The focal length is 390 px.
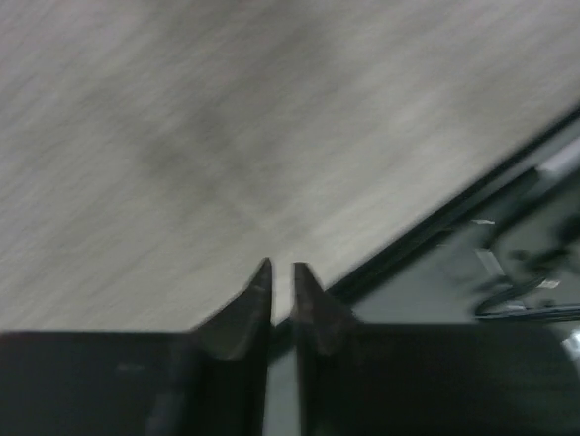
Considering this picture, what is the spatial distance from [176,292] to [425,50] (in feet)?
0.491

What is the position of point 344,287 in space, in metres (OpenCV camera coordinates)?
(0.027, 0.035, 0.193)

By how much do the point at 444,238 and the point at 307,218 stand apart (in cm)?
7.0

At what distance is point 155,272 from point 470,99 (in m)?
0.157

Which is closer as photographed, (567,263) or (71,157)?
(71,157)

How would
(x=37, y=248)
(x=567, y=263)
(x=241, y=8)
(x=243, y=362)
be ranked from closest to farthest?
(x=243, y=362)
(x=241, y=8)
(x=37, y=248)
(x=567, y=263)

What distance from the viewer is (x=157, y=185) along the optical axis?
6.31 inches

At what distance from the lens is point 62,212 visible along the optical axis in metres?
0.159

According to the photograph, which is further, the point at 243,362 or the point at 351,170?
the point at 351,170

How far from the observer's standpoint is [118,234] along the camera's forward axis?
16.6 cm

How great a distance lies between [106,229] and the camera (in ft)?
0.541

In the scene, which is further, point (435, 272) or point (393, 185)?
point (435, 272)

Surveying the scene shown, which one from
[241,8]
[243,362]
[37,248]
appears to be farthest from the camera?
[37,248]

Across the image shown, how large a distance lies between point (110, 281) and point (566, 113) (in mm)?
218

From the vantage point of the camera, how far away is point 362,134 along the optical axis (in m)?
0.163

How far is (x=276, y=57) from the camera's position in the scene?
146mm

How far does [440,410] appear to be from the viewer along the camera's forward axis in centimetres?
3.0

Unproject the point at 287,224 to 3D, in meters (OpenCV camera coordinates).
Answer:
(-0.001, 0.003, 0.175)

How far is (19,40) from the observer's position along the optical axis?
13.4cm

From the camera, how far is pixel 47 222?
6.31 inches

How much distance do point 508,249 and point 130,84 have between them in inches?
7.26

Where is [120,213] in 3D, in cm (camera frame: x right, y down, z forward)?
(-7.1, -0.2, 16.3)
